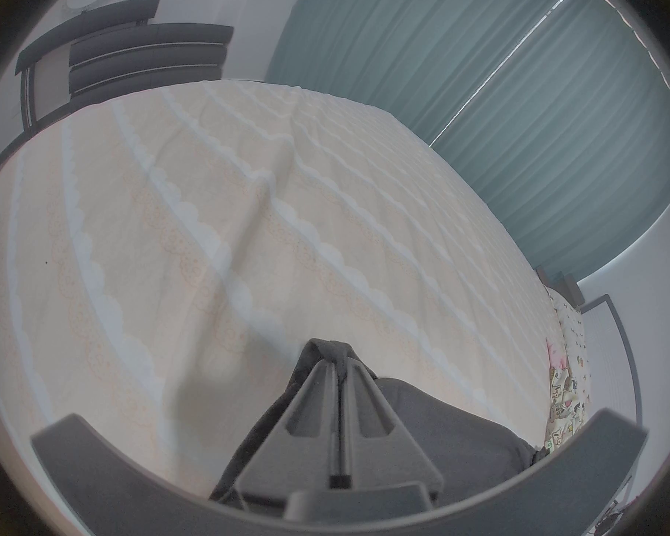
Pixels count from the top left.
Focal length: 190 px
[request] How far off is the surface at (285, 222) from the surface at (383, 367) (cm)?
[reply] 13.8 centimeters
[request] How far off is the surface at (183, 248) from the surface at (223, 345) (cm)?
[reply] 6.7 centimeters
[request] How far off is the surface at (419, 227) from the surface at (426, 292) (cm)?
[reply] 10.9 centimeters
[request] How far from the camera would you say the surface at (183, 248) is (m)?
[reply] 0.104 meters
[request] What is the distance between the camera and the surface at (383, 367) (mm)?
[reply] 131 millimeters
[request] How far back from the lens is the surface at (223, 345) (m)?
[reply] 0.092 meters
